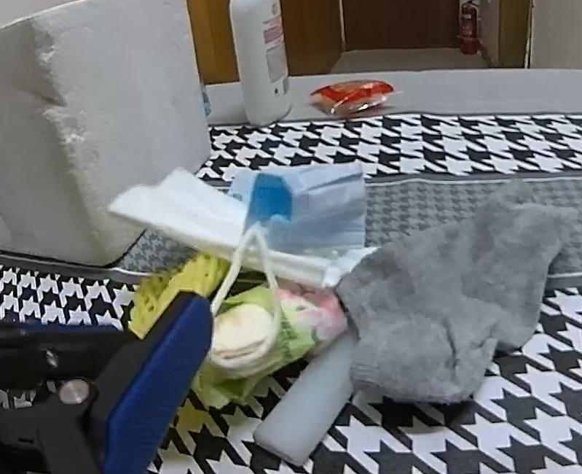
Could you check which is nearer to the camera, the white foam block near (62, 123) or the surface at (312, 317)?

Pretty sure it's the surface at (312, 317).

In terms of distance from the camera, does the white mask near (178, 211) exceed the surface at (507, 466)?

yes

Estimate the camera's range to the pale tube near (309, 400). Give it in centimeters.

Around 16.9 cm.

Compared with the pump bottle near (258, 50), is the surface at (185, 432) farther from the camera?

no

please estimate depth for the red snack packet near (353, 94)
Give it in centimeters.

Close to 41.4 cm.

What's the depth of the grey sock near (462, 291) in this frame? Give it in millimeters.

The depth is 199 mm.

